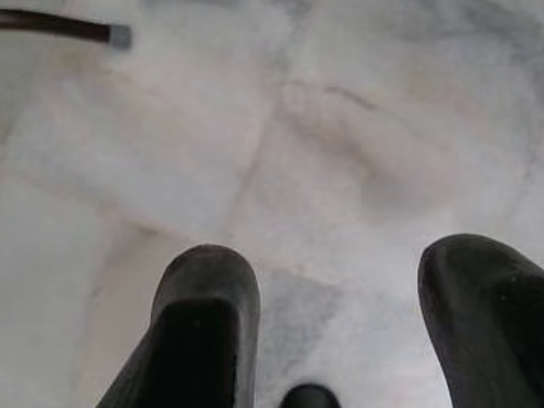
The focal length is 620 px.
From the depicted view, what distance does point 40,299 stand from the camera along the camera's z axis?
2.155 feet

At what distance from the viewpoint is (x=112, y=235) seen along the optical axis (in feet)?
2.185

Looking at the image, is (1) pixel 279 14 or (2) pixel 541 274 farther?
(1) pixel 279 14

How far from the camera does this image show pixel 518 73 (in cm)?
67.8

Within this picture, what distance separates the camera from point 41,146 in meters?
0.689

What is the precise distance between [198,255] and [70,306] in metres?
0.605

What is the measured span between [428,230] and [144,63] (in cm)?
36.7

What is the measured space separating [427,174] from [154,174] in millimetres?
296

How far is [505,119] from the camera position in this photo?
67.0 cm

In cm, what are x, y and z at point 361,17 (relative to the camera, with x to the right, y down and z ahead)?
(9.9, -20.6, 69.9)

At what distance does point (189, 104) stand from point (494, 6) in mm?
353

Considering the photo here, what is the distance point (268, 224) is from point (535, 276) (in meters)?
0.584

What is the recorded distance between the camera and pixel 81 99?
69.7 cm

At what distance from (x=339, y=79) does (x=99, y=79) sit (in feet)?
0.883

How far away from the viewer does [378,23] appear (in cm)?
69.6

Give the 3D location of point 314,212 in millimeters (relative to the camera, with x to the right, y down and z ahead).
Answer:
(44, 10, 660)

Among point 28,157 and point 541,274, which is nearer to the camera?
point 541,274

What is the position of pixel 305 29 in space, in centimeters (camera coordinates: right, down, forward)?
(3.6, -19.3, 69.9)

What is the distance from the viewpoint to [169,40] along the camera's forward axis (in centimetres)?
70.5

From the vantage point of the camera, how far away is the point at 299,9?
0.704m

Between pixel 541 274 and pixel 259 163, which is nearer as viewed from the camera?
pixel 541 274
